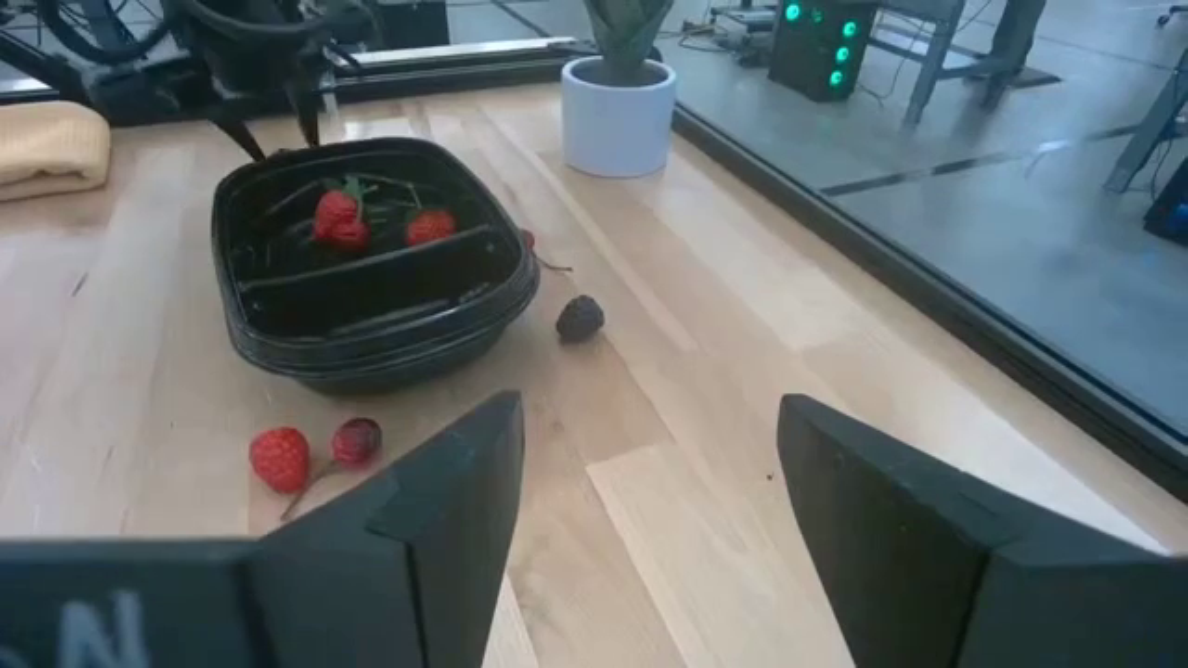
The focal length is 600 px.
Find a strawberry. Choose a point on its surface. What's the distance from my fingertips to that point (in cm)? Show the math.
Where the fingertips would meet: at (650, 433), depth ≈ 10.9 cm
Strawberry: at (279, 453), depth ≈ 25.7 cm
Forward = object depth − fingertip depth = 25.7 − 10.9 = 14.8 cm
Right of the fingertips ≈ -14.5 cm
Down from the fingertips ≈ 3.4 cm
Straight-line distance = √(forward² + right² + down²) = √(14.8² + (-14.5)² + 3.4²) = 21.0 cm
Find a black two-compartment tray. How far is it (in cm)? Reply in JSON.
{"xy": [374, 346], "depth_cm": 26.8}
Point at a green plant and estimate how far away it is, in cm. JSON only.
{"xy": [637, 30], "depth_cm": 45.9}
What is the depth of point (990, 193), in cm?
241.4
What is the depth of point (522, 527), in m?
0.253
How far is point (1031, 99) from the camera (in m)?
3.355
